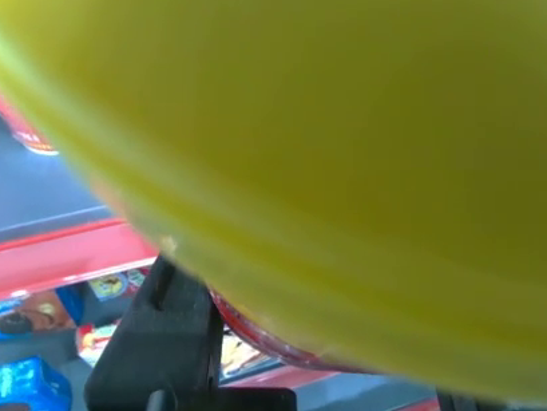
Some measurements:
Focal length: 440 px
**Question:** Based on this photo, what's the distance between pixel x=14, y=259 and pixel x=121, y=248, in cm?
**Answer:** Roughly 6.9 centimetres.

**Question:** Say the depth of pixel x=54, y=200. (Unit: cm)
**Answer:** It's roughly 31.0 centimetres from the lens.

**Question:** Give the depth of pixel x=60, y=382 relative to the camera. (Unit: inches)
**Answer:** About 23.2 inches from the camera.

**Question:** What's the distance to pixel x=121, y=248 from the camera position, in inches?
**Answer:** The depth is 12.3 inches.

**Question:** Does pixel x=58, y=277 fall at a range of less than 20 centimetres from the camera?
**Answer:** no

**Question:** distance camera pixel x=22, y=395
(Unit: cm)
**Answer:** Its depth is about 52.9 centimetres.

